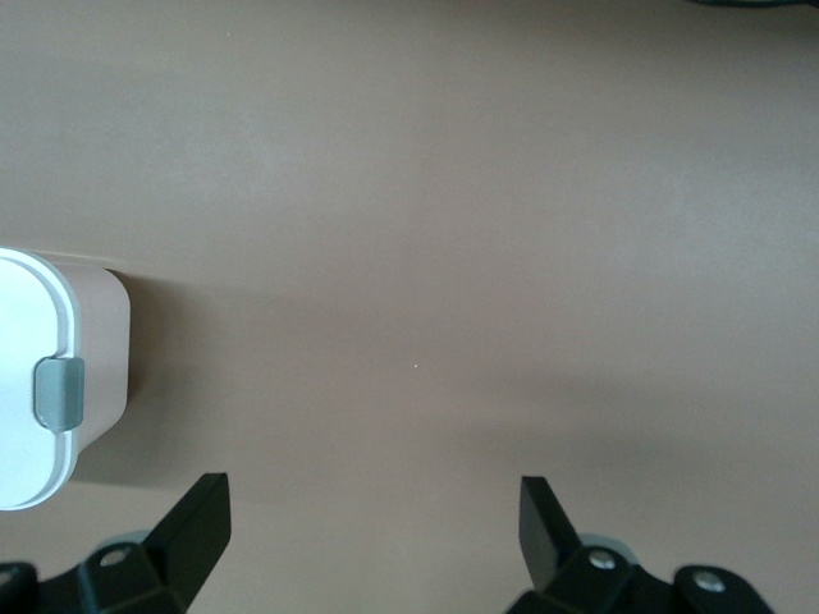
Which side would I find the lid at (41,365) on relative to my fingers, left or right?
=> left
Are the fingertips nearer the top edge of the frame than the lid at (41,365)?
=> no
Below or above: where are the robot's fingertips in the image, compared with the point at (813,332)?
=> below
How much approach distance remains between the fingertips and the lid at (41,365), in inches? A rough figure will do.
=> 10in
